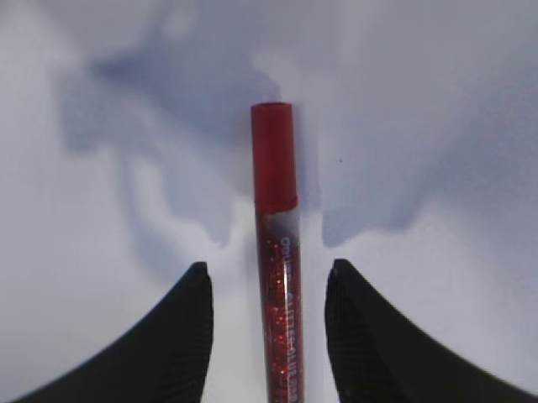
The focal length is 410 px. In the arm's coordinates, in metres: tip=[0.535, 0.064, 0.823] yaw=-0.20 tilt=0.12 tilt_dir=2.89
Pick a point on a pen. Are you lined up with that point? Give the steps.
Pen: at (276, 253)
Going straight down, the gripper lands at: (270, 247)
Gap right in the image ≈ 0.002 m
Gap up in the image ≈ -0.002 m
Image right, in the arm's axes = (cos(yaw), sin(yaw)) = (cos(-0.20), sin(-0.20)) = (0.980, -0.199)
Image up, in the arm's axes = (-sin(yaw), cos(yaw)) = (0.199, 0.980)
Move = gap right × image right + gap up × image up = 0.002 × (0.980, -0.199) + (-0.002) × (0.199, 0.980) = (0.002, -0.002) m
New position = tip + move = (0.535, 0.064) + (0.002, -0.002) = (0.537, 0.062) m
Distance to move = √(0.002² + (-0.002)²) = 0.003 m
Lined up (within 0.02 m)? 0.003 < 0.02, so yes
